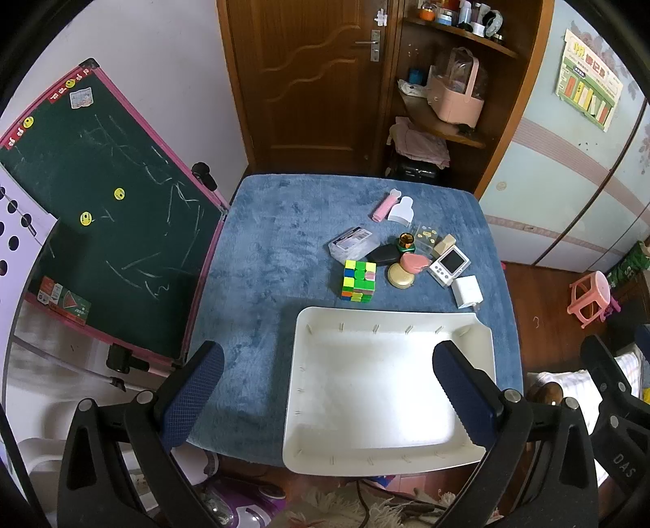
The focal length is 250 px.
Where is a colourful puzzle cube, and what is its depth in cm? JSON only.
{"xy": [357, 273], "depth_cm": 41.4}
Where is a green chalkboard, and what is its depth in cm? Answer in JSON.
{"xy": [136, 261], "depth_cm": 43.0}
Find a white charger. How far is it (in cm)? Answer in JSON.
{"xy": [466, 288], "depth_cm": 42.3}
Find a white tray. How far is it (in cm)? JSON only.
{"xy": [369, 407], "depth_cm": 35.1}
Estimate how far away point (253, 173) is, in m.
1.570
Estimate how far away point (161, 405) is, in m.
0.062
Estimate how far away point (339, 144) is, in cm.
138.3
